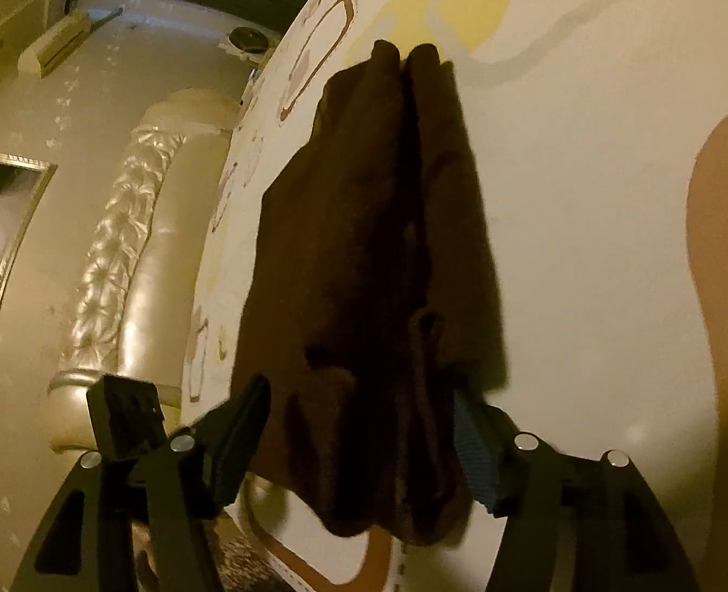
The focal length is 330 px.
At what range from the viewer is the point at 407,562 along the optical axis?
0.340 feet

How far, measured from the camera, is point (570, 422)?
0.073 m

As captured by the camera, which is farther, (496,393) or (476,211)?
(476,211)

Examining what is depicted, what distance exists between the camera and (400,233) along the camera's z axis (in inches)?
4.99

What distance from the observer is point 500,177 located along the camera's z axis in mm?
111

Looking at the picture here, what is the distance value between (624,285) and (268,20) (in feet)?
10.180

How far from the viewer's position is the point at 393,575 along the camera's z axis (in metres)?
0.107

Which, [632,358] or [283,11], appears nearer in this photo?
[632,358]

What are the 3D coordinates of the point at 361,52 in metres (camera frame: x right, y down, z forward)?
(-0.001, -0.236, 0.262)

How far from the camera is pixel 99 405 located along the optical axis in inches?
7.55

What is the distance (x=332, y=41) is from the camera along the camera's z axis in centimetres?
36.8

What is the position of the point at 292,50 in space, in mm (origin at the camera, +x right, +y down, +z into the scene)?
(-189, -658, 702)

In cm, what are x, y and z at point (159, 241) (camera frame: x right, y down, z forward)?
(-80.7, -21.4, 113.1)

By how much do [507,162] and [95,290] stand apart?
1.397m

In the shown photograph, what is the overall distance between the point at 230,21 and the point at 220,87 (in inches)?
39.96

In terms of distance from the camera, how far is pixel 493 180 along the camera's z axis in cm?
11.4

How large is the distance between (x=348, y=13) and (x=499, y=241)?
17.77 inches

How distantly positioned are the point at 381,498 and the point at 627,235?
0.118 m

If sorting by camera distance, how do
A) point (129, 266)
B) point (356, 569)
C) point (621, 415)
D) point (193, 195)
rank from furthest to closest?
point (193, 195), point (129, 266), point (356, 569), point (621, 415)

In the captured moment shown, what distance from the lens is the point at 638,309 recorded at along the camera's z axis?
0.207 ft

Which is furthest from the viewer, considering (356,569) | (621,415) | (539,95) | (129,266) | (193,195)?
(193,195)

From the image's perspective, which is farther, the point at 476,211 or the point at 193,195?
the point at 193,195

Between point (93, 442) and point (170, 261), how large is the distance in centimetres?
74.5
